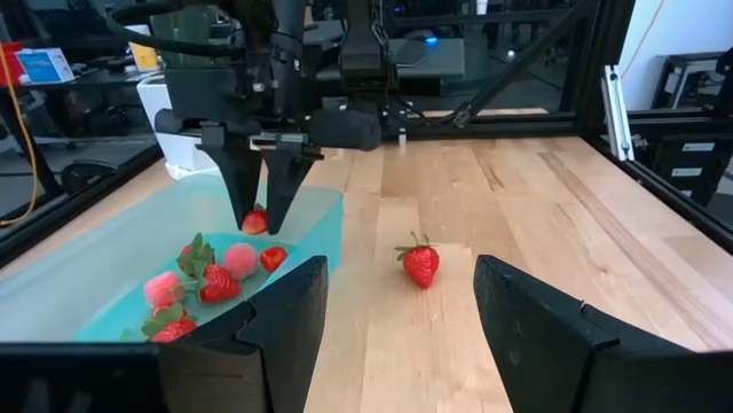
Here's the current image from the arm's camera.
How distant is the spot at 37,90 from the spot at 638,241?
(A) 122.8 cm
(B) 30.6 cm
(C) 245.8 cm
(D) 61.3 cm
C
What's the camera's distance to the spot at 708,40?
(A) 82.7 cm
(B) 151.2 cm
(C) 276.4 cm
C
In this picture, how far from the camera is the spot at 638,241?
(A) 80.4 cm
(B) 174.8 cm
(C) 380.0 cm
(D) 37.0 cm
D
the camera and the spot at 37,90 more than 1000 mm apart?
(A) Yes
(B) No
A
